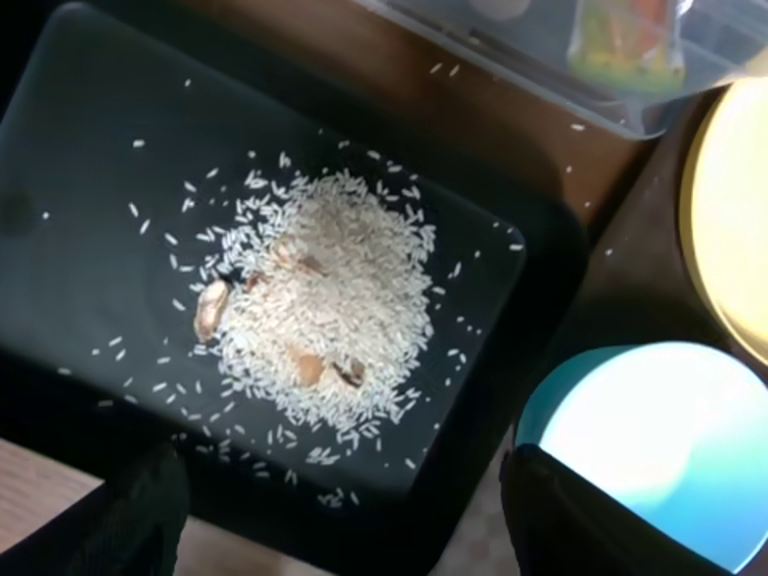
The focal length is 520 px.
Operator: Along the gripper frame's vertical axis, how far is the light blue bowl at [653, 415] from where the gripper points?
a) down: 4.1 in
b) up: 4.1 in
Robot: a) down: 4.1 in
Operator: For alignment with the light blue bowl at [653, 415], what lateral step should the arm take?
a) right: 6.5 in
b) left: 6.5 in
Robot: a) right: 6.5 in
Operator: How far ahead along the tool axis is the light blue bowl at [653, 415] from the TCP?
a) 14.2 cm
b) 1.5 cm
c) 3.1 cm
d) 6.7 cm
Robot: a) 14.2 cm
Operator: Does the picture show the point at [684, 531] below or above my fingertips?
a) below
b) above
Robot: a) below
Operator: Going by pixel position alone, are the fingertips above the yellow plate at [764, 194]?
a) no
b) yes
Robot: a) no
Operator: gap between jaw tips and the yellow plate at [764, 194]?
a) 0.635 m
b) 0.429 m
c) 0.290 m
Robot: c) 0.290 m
